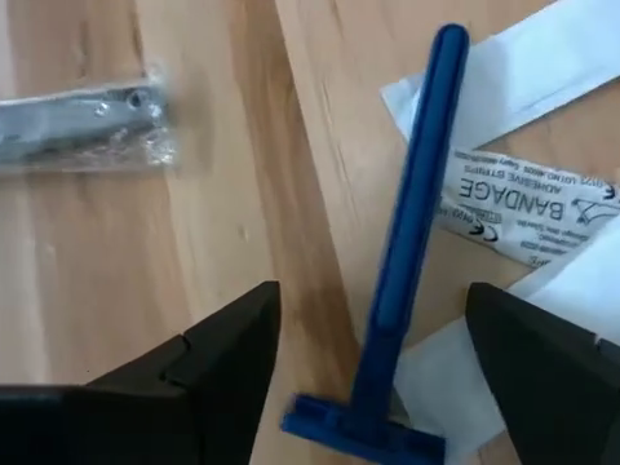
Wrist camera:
In the real scene, the blue razor seen at 403,258 and point 466,375 are separated by 3 cm, point to point.
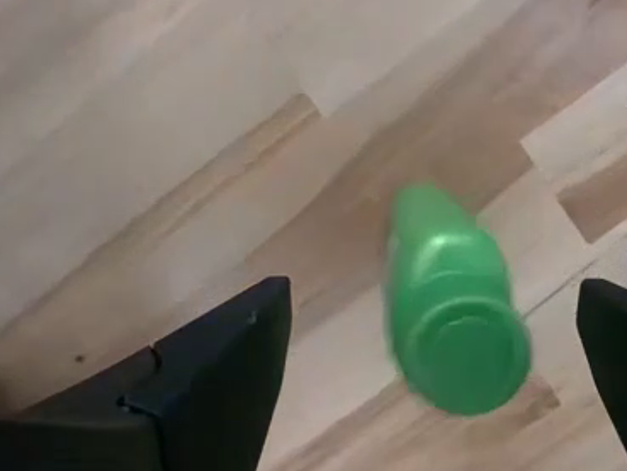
In the real scene, point 264,233 and the upright green bottle seen at 454,312 are separated by 11 cm, point to point.
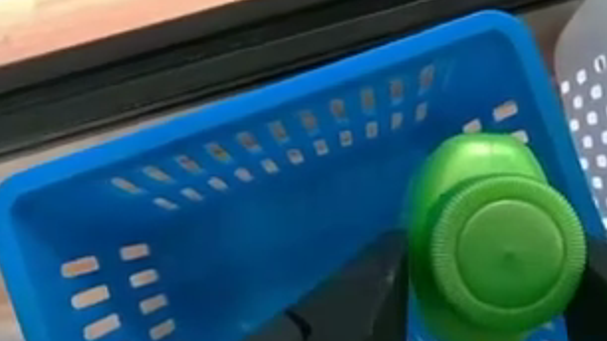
In the real scene, the small green bottle seen at 494,242 and the blue basket seen at 217,225 are separated by 11 cm, point to point.
